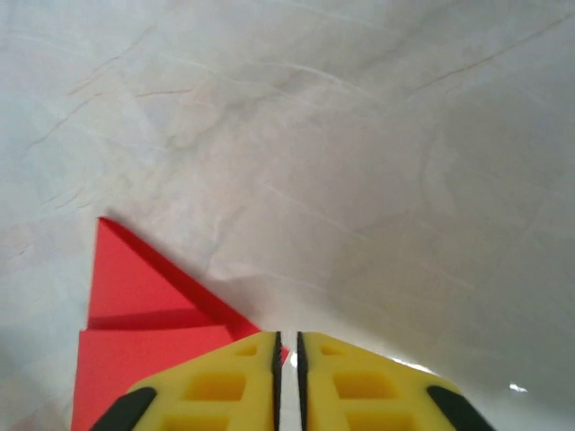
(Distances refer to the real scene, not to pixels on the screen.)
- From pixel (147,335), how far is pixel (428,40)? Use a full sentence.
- As the crow flies, pixel (147,335) to pixel (428,40) is 14.3 centimetres.
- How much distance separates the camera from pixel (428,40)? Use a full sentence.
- In camera coordinates, pixel (428,40) has a depth of 7.7 centimetres.
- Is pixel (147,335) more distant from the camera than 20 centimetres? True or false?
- False
